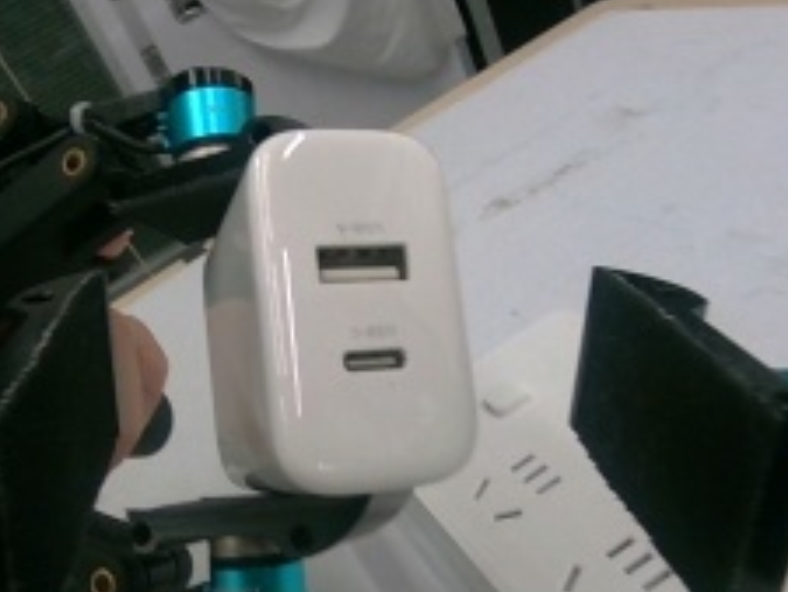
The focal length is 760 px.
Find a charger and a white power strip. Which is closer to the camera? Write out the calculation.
Charger: pixel (341, 327), depth ≈ 9.6 cm
White power strip: pixel (597, 590), depth ≈ 18.1 cm
Comparison: 9.6 < 18.1
Closer to the camera: charger
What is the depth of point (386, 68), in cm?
174.1
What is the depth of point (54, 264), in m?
0.146
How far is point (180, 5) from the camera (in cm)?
161.5
